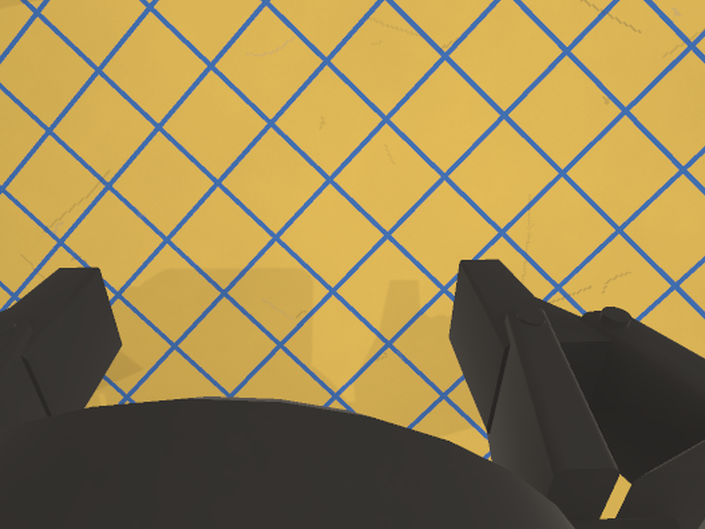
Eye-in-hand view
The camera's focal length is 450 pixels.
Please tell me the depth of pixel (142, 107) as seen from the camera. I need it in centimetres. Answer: 15.1
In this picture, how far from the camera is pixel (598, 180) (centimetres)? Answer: 15.5
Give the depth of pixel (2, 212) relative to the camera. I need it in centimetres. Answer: 15.7
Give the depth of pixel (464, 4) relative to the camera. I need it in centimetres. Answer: 14.6
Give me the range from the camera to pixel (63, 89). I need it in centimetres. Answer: 15.0
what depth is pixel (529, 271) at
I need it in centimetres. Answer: 16.0
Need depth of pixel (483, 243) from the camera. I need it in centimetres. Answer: 15.8
